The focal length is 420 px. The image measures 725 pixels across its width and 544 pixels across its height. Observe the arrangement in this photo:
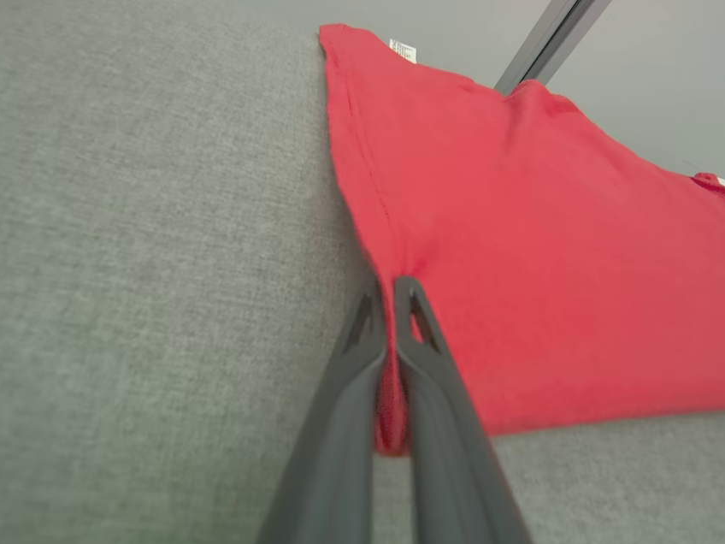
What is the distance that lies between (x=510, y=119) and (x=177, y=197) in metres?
0.20

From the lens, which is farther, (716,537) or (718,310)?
(718,310)

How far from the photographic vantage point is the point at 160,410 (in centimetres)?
9.9

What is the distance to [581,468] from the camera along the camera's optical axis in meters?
0.12

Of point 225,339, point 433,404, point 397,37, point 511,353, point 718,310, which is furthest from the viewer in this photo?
point 397,37

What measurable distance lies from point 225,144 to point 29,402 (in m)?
0.10

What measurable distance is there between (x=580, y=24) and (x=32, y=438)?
625mm

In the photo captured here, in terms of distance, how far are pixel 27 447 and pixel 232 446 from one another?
0.129 feet

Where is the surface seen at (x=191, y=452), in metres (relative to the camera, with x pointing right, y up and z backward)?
(-0.037, -0.040, -0.096)

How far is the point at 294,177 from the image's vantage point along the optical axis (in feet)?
0.51

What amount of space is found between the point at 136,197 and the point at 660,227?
258 mm

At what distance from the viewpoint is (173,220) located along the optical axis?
0.13m

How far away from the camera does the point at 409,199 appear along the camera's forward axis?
16.5cm

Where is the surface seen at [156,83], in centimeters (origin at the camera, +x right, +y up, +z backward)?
(-7.9, 7.3, -16.5)

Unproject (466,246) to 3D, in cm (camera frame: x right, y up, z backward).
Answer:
(4.1, 1.0, -16.1)

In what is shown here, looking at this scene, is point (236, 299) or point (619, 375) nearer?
point (236, 299)

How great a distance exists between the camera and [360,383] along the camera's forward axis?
7.3cm

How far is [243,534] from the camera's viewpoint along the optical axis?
0.09 m

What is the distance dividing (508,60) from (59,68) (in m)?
0.52

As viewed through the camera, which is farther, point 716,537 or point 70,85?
point 70,85

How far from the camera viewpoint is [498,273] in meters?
0.16

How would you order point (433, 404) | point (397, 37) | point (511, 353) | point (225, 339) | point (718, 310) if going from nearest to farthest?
point (433, 404) < point (225, 339) < point (511, 353) < point (718, 310) < point (397, 37)

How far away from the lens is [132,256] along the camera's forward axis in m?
0.12
